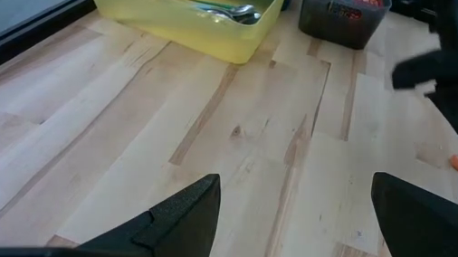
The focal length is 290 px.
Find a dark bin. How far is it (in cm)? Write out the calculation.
Location: (339, 19)
Endpoints: (299, 23), (390, 4)
Size in the image = √((390 - 299)² + (23 - 4)²) = 93 px
Real size ≈ 15.3 cm
Depth = focal length · real size / size in the image = 290 · 15.3 / 93 = 47.7 cm
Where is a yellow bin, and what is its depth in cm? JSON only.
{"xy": [165, 16], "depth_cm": 38.8}
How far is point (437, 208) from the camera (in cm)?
7.5
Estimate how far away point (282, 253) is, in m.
0.254
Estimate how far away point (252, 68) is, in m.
0.414
